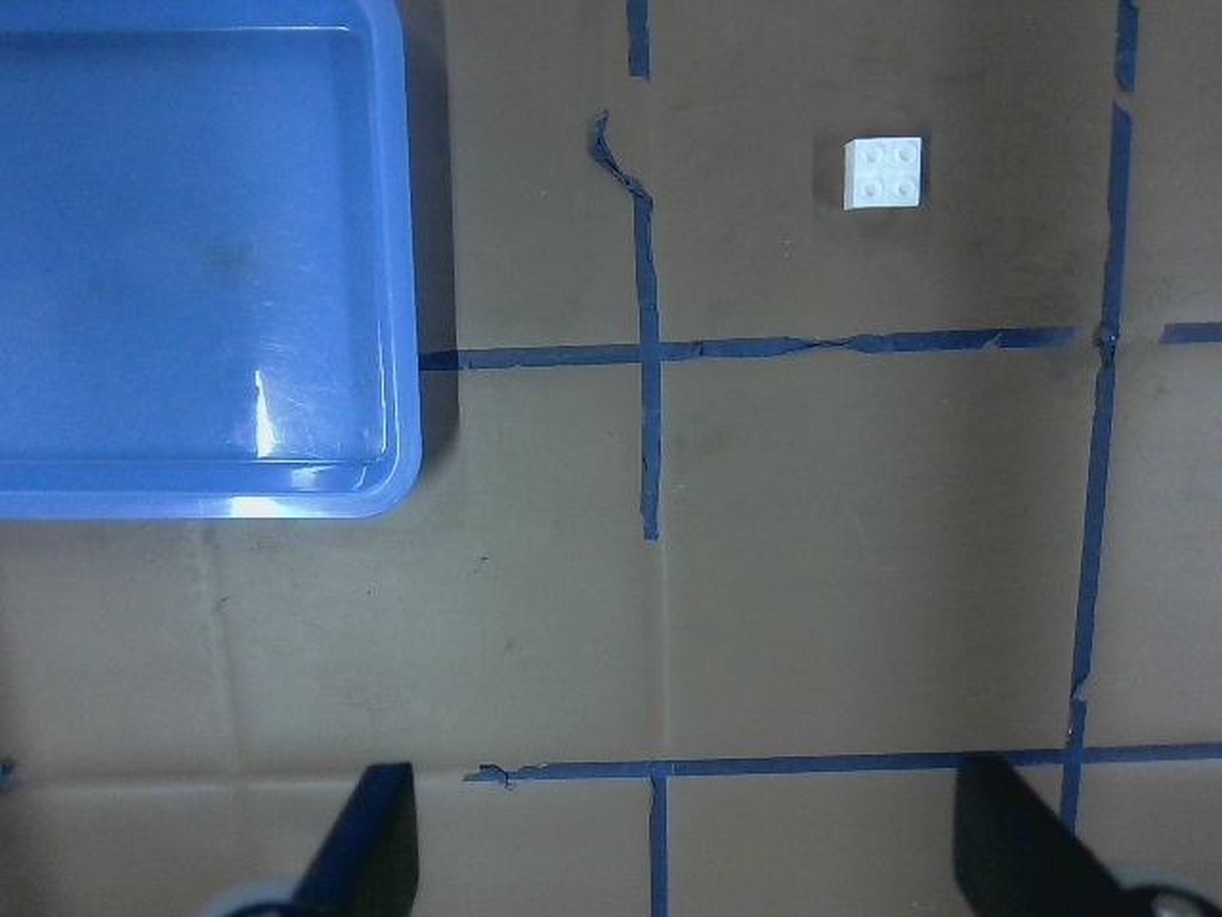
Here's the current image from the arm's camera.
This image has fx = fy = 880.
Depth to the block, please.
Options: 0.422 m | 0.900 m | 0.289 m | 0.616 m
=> 0.422 m
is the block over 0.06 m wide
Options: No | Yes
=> No
